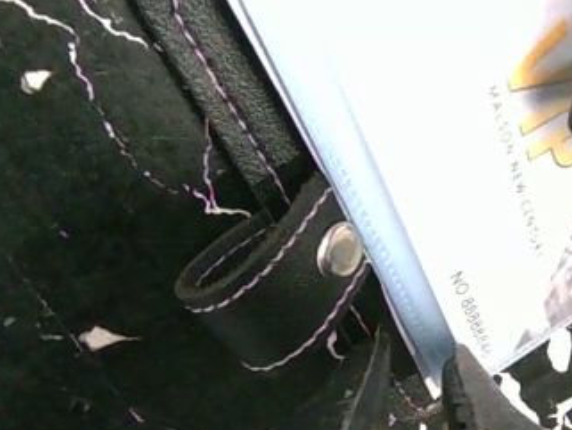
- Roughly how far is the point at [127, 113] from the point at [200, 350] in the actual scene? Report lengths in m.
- approximately 0.044 meters
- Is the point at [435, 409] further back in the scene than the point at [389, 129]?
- yes
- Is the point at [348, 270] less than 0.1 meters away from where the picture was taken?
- no
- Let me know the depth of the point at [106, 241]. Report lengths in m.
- approximately 0.124 meters
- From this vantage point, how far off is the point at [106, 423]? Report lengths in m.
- approximately 0.138 meters
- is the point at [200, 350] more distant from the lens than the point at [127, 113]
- yes
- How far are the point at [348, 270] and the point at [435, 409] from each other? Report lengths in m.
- approximately 0.054 meters
